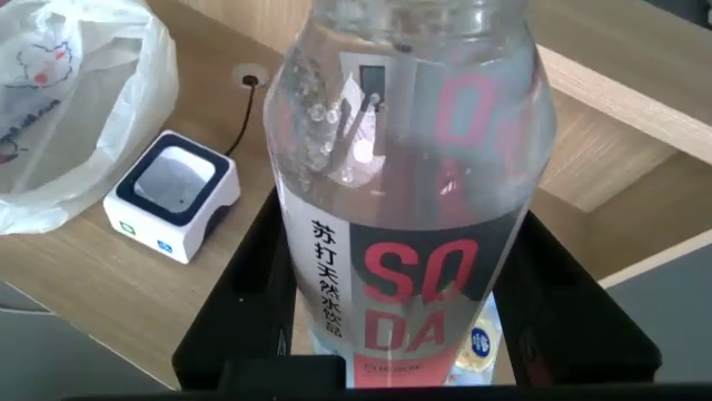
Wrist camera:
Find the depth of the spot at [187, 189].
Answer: 14.8 inches
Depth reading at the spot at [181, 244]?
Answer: 14.2 inches
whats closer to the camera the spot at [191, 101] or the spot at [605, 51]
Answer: The spot at [605, 51]
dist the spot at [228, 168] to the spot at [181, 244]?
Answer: 3.6 inches
